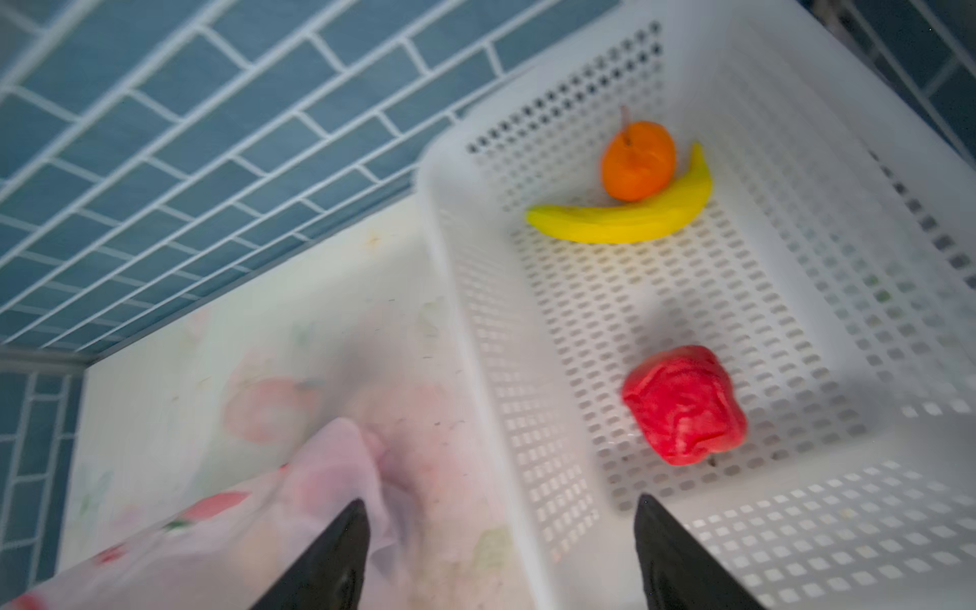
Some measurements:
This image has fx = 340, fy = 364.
Question: Which way does the yellow banana travel if it's shoved inward, toward the photo's middle, right or left? Format: JSON
Answer: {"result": "left"}

Question: Suppose you stand behind the camera facing the same way. Which shoulder, right or left, is the yellow banana farther from? Format: JSON
Answer: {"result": "left"}

